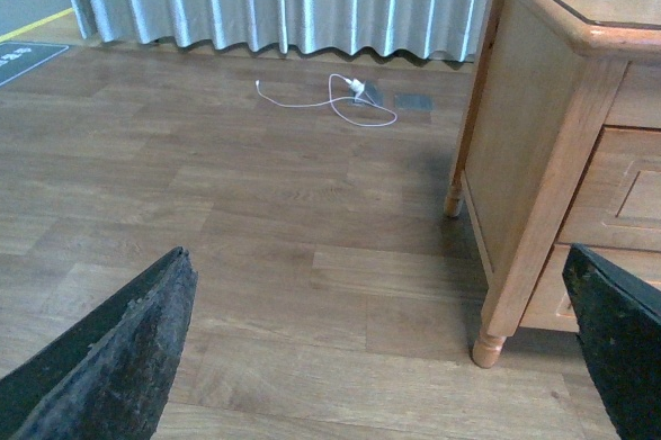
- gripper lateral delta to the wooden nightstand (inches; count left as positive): -9.2
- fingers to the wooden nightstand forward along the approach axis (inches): 12.5
